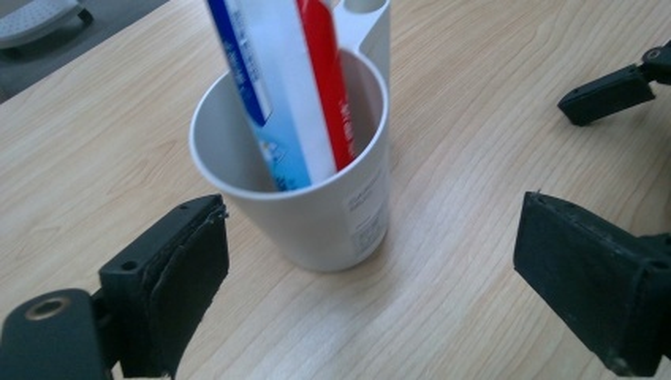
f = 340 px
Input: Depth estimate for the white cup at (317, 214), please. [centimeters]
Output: approx. 12.4 cm
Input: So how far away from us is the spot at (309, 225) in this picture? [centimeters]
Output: approx. 13.3 cm
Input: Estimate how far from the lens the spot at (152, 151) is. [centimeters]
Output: approx. 26.4 cm
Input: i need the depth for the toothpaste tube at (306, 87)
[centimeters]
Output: approx. 12.2 cm
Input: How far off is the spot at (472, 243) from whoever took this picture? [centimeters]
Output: approx. 18.8 cm
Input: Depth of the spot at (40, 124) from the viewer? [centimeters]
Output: approx. 30.3 cm
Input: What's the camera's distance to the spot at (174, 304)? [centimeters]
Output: approx. 7.0 cm
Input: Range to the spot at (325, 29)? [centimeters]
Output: approx. 11.7 cm
